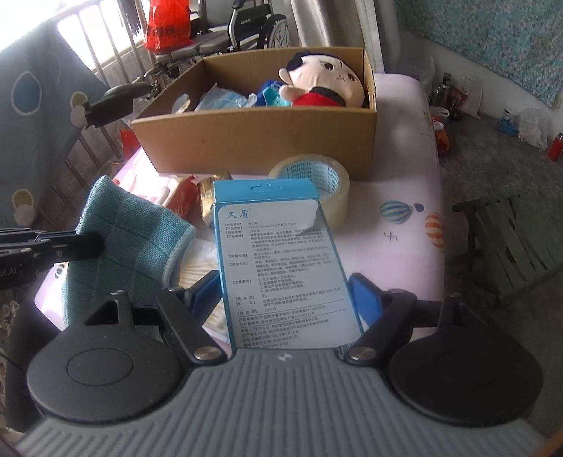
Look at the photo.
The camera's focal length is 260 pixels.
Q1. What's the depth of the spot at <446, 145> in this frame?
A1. Approx. 1043 mm.

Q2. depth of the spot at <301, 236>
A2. Approx. 137 mm.

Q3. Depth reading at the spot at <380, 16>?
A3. Approx. 698 mm.

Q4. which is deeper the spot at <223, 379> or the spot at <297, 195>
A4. The spot at <297, 195>.

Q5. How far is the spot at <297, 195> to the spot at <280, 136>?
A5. Approx. 222 mm.

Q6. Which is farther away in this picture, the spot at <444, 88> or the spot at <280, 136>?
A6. The spot at <444, 88>.

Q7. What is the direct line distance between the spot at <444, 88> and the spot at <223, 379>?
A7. Approx. 1732 mm.

